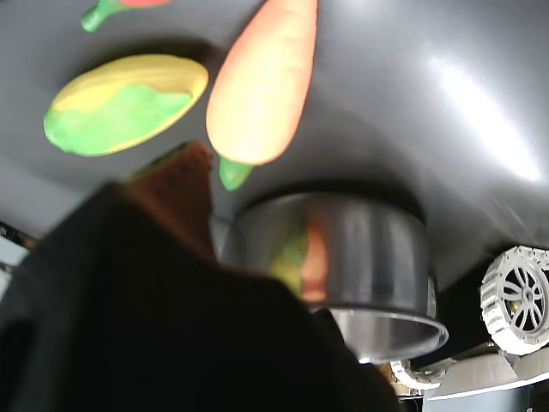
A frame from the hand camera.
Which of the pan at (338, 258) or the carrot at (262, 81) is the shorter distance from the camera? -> the carrot
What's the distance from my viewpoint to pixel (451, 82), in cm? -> 18.3 cm
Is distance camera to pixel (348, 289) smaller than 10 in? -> yes
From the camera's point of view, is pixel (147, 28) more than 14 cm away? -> yes
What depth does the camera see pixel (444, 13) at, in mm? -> 147 mm
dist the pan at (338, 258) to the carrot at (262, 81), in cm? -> 12.1 cm
